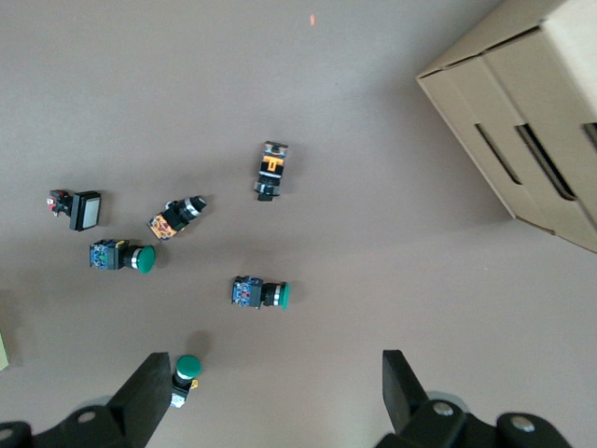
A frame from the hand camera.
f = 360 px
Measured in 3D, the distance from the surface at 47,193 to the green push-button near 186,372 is 32.0 centimetres.
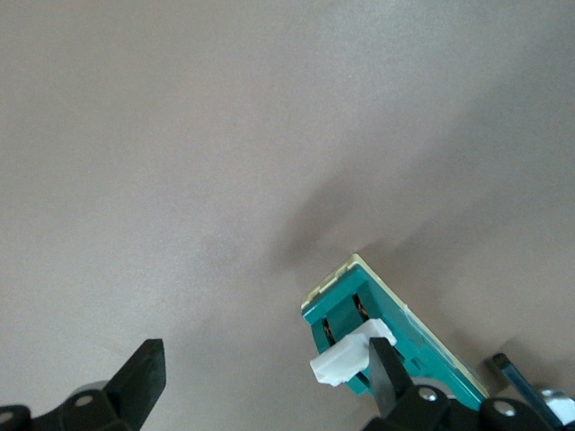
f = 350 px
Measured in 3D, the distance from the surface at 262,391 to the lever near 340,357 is 10.3 centimetres.
